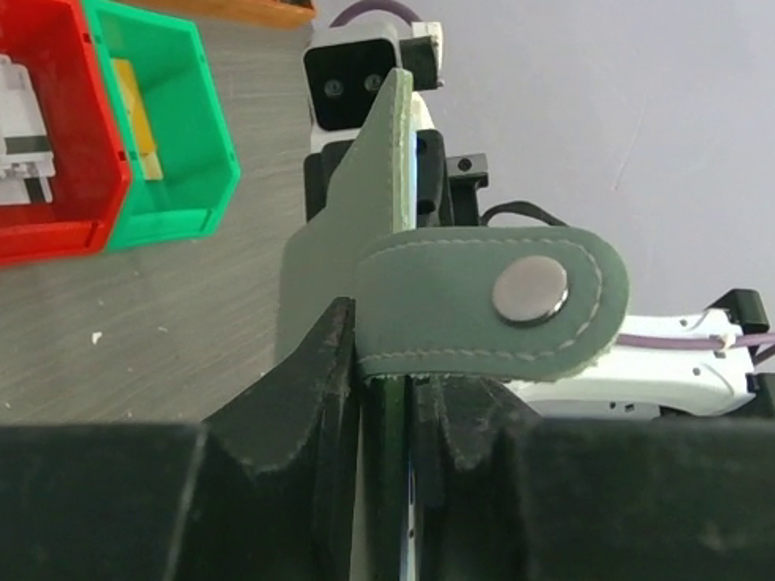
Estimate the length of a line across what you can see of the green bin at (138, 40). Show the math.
Real size ~ 18.3 cm
Edge pixels: (152, 13), (177, 239)
Size in the image = sqrt((177 - 152)**2 + (239 - 13)**2) = 227 px
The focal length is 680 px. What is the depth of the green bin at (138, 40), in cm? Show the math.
Distance = focal length * real size / size in the image = 680 * 18.3 / 227 = 54.8 cm
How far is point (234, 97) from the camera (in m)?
0.74
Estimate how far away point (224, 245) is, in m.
0.66
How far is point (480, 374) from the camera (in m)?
0.10
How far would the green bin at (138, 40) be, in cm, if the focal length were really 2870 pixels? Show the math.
Distance = focal length * real size / size in the image = 2870 * 18.3 / 227 = 231.4 cm
